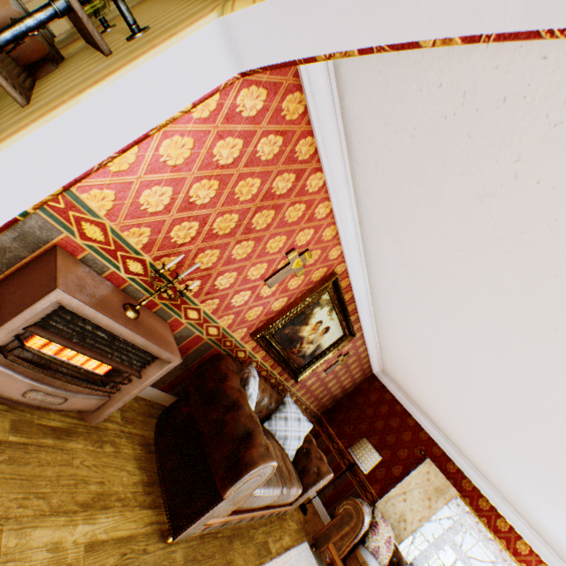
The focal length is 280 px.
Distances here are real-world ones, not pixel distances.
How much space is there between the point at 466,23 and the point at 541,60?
0.63 metres

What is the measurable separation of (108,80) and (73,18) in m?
0.93

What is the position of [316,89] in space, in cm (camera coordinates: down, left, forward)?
(-148, -25, 216)

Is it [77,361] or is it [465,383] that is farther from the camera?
[465,383]

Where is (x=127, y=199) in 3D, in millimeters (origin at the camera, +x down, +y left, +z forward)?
(-587, 1090, 1988)

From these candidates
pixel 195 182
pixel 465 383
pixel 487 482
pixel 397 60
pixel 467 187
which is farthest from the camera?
pixel 487 482

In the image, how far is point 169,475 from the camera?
8.23 feet

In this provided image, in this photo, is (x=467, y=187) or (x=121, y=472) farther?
(x=121, y=472)

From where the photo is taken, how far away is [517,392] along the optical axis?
2.68 meters

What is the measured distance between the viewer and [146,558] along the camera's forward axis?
205cm

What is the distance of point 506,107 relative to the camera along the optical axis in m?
1.30

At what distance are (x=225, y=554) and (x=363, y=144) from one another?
4048 mm

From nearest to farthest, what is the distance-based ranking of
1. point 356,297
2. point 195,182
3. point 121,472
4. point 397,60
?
point 397,60
point 195,182
point 121,472
point 356,297

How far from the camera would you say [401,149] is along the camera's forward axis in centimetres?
200

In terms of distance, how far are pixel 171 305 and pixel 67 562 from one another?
179cm

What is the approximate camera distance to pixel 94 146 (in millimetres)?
1146

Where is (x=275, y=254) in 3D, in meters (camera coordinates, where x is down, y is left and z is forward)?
(-0.31, 0.08, 3.05)

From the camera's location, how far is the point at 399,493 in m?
5.90

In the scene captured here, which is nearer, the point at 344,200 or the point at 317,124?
the point at 317,124

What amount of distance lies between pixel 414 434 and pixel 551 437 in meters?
4.29

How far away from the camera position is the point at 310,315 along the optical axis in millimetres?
4121

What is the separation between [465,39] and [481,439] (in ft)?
17.6

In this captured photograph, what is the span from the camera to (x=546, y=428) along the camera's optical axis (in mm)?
2666
